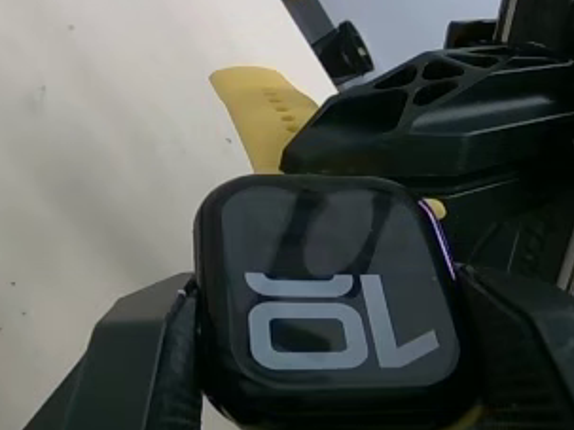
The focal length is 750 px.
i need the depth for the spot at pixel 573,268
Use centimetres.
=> About 15.9 cm from the camera.
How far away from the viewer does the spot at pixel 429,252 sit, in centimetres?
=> 10.0 cm, roughly.
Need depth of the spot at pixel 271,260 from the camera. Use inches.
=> About 3.8 in from the camera.
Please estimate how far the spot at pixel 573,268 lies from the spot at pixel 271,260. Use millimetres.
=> Estimated: 88 mm.
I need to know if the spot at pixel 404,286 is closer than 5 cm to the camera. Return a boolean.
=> false
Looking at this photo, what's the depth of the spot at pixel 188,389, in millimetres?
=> I'd estimate 84 mm.
